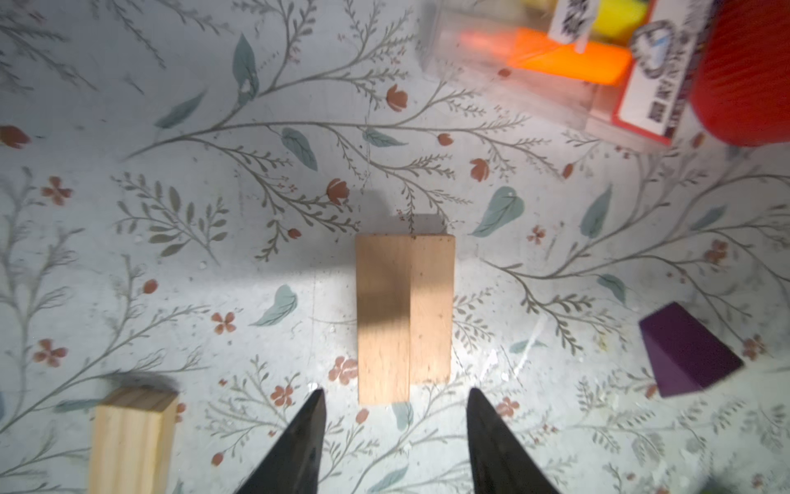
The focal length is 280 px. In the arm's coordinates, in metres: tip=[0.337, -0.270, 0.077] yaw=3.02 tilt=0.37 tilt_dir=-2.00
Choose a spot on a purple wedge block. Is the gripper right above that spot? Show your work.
Purple wedge block: pixel (692, 361)
Spot straight below the gripper: (383, 355)
Error right in the image ≈ 0.181 m
Error up in the image ≈ -0.018 m
Image right, in the arm's axes = (cos(yaw), sin(yaw)) = (cos(3.02), sin(3.02)) = (-0.993, 0.121)
Image up, in the arm's axes = (-sin(yaw), cos(yaw)) = (-0.121, -0.993)
Move = error right × image right + error up × image up = 0.181 × (-0.993, 0.121) + (-0.018) × (-0.121, -0.993) = (-0.178, 0.040) m
New position = tip + move = (0.337, -0.270) + (-0.178, 0.040) = (0.159, -0.230) m
Length of the move = √((-0.178)² + 0.040²) = 0.182 m
Lined up (within 0.02 m)? 0.182 ≥ 0.02, so no
